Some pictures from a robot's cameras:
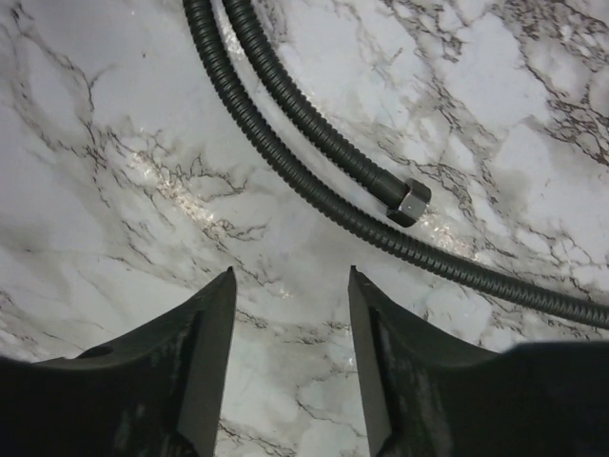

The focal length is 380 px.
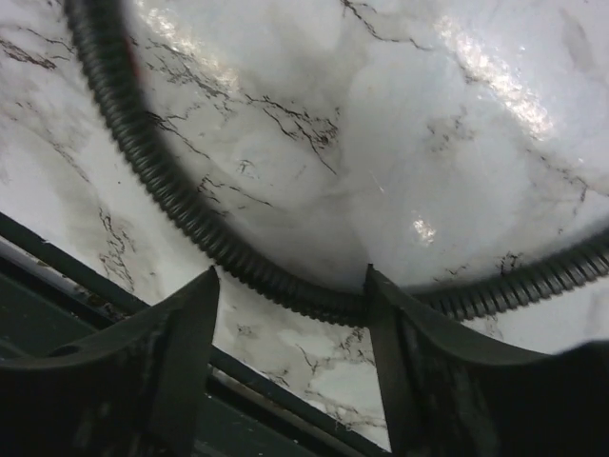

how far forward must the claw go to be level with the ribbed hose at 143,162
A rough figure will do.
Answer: 1 inch
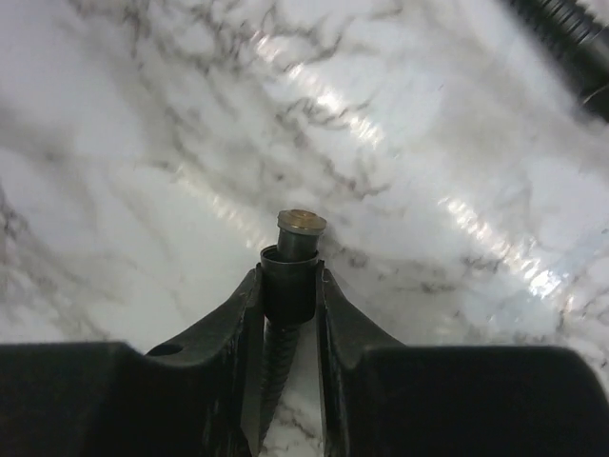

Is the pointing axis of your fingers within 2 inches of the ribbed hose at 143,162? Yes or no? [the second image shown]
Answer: no
